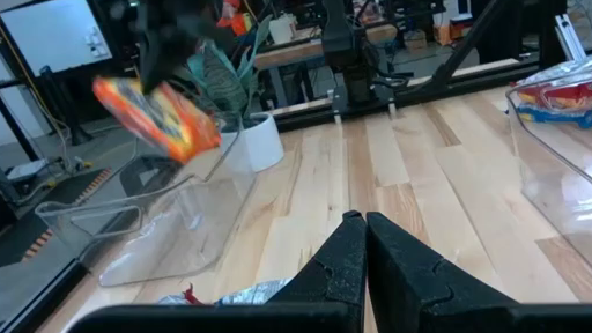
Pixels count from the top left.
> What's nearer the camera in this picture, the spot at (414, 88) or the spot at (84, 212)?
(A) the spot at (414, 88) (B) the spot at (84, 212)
B
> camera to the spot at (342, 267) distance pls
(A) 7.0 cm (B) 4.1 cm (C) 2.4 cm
A
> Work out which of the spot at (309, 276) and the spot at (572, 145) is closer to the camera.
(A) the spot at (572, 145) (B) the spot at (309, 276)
B
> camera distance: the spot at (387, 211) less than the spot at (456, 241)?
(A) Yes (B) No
B
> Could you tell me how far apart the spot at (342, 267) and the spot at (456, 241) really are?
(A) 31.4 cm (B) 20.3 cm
A
